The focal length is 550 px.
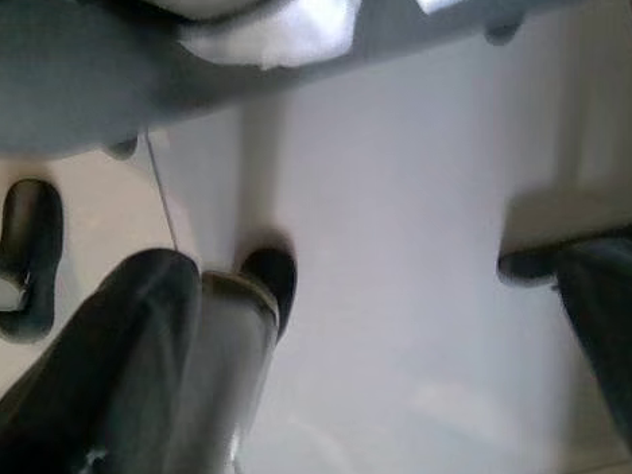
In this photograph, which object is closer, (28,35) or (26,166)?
(28,35)

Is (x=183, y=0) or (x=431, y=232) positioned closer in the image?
(x=183, y=0)

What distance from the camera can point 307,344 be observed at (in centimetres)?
63.2

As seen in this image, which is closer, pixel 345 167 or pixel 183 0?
pixel 183 0

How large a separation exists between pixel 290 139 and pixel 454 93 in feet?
0.622

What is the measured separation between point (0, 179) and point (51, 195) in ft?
0.242

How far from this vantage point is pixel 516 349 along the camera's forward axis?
2.043 ft

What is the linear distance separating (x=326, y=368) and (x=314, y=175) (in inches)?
8.85

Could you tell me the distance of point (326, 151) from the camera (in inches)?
23.99

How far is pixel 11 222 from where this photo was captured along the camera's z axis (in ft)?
2.021

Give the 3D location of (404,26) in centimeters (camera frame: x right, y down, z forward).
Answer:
(3.7, -8.7, 22.0)

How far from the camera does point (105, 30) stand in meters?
0.208

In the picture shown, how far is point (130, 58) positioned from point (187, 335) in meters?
0.169

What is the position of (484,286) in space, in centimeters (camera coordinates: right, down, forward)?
(19.0, 5.5, 61.7)

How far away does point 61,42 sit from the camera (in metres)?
0.207

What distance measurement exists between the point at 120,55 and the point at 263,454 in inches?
21.58

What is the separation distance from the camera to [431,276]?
2.029ft

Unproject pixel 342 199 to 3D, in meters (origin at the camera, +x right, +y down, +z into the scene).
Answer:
(0.030, -0.043, 0.614)

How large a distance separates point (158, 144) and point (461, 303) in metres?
0.396

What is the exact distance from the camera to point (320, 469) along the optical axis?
649 millimetres

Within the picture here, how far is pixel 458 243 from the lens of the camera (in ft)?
2.013
